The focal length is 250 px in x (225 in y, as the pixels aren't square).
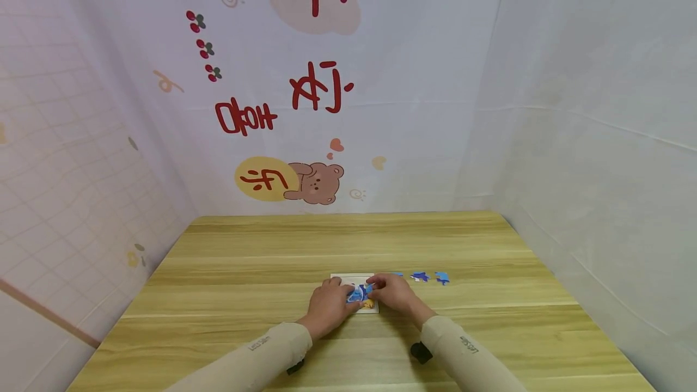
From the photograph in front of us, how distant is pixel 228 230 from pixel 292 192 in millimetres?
224

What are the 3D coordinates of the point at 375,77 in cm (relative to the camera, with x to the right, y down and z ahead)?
(5.7, -29.8, 57.8)

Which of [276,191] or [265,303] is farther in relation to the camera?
[276,191]

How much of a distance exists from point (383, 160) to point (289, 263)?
0.406 meters

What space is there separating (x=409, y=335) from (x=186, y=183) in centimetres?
69.8

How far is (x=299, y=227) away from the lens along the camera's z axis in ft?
2.558

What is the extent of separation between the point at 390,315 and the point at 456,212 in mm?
447

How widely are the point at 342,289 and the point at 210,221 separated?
50.5cm

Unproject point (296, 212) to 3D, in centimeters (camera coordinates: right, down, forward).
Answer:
(-17.6, 6.1, 82.5)

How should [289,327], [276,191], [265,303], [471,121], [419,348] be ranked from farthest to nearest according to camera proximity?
1. [276,191]
2. [471,121]
3. [265,303]
4. [419,348]
5. [289,327]

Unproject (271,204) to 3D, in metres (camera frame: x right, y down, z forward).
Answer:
(-0.245, 0.033, 0.794)

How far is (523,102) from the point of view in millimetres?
629

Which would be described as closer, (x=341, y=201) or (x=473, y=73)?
(x=473, y=73)

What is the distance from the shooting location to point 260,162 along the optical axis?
693 millimetres

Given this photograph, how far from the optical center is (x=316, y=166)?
71.5 centimetres

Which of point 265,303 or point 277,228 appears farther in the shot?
point 277,228

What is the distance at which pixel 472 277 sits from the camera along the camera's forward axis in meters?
0.630

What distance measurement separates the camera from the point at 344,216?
82.7cm

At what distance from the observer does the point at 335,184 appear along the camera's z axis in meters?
0.766

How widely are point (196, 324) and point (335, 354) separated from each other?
29.9cm

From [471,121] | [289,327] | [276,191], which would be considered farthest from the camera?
[276,191]

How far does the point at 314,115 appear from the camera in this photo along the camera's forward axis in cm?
61.2

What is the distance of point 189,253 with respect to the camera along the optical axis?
0.683m
